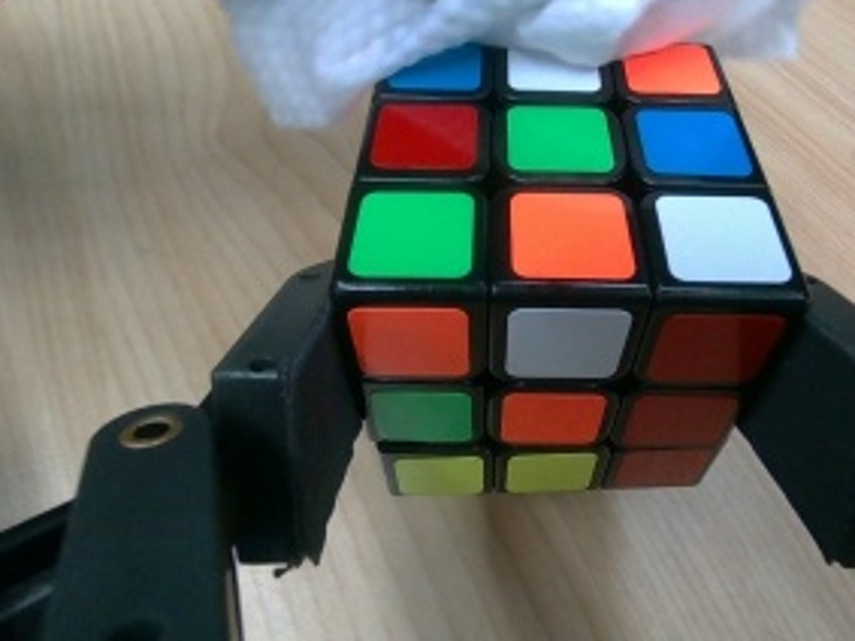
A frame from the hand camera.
(1) The colour cube at pixel (569, 291) never gets reached by a sideways scan starting at the image centre if the scan goes which way, left or right?
Solution: left
(2) Say someone nudges the colour cube at pixel (569, 291) straight away from the middle of the picture. Would it slide right or left?
Solution: right
